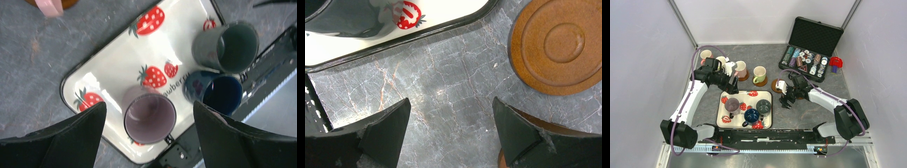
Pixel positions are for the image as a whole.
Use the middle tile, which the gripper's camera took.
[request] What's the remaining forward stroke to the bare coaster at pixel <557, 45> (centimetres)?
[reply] about 4.9 centimetres
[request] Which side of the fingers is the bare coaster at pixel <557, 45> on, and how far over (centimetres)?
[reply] right 11.1 centimetres
